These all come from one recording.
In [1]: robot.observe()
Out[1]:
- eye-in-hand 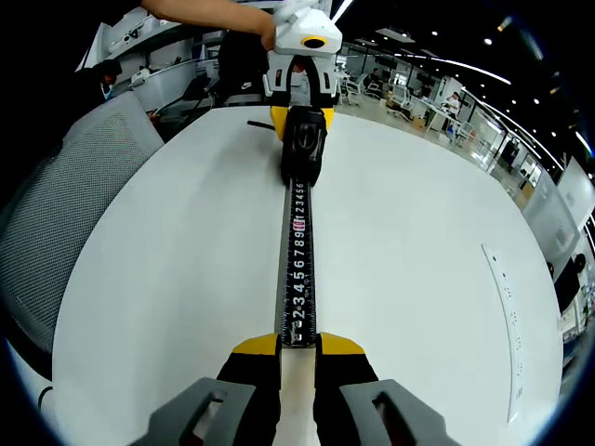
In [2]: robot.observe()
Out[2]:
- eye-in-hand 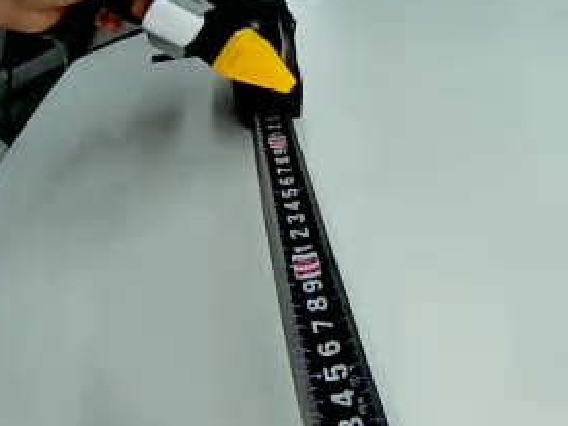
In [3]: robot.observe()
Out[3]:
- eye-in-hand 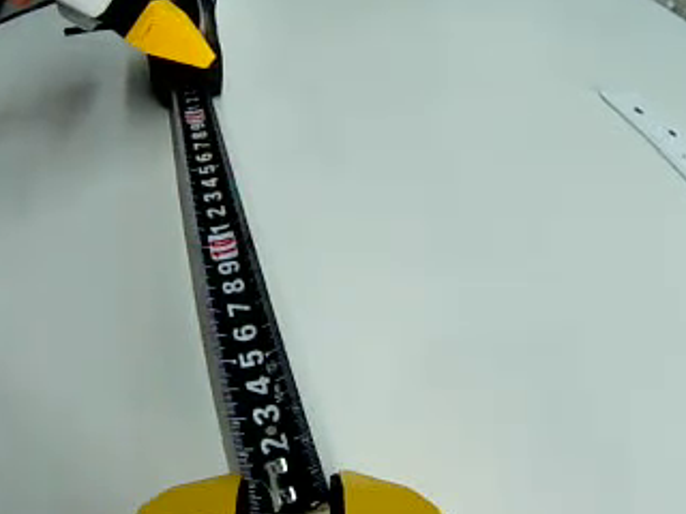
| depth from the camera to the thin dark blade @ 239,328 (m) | 0.138 |
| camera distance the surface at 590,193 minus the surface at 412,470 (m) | 0.093 |
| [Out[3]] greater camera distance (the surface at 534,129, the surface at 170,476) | surface at 534,129 |
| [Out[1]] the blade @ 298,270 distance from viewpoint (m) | 0.143 |
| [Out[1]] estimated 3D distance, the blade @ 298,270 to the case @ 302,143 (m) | 0.135 |
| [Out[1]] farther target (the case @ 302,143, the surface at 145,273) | case @ 302,143 |
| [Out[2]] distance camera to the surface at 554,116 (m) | 0.256 |
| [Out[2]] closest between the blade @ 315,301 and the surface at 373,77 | blade @ 315,301 |
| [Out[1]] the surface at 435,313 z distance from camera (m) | 0.142 |
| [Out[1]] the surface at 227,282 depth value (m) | 0.143 |
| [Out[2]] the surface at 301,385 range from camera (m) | 0.132 |
